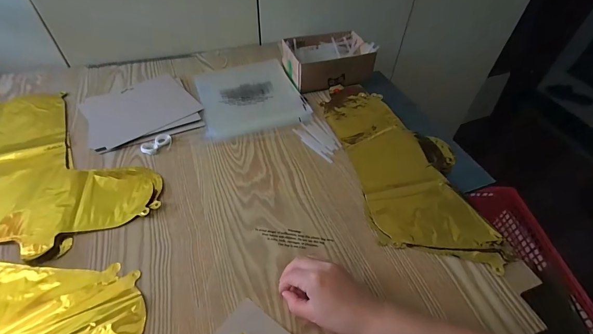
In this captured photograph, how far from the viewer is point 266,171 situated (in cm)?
51.6

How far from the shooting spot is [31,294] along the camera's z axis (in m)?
0.36

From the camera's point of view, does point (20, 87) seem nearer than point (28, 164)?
No

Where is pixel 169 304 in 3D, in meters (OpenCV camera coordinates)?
(-0.154, 0.168, 0.361)

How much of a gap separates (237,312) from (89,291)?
18.8 centimetres

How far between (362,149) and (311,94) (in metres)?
0.20

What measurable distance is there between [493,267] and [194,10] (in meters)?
0.82

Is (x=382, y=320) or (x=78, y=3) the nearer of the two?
(x=382, y=320)

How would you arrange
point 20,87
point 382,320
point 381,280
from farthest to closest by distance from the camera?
1. point 20,87
2. point 381,280
3. point 382,320

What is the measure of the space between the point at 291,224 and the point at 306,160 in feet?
0.45

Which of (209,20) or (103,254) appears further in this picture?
(209,20)

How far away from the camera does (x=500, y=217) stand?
2.886 ft

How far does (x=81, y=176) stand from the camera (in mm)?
490

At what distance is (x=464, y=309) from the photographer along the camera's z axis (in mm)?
367

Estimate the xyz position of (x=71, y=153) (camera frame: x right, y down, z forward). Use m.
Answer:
(-0.396, -0.023, 0.528)

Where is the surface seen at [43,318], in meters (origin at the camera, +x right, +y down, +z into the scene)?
(-0.296, 0.178, 0.346)

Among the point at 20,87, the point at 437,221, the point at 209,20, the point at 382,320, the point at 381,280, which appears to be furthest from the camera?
the point at 209,20

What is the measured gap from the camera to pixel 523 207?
0.81m

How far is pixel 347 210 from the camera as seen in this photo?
461mm

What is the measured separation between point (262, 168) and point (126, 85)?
0.40 meters

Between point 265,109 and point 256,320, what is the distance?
0.41m

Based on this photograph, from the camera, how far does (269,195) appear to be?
480 mm

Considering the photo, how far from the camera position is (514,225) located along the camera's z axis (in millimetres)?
837
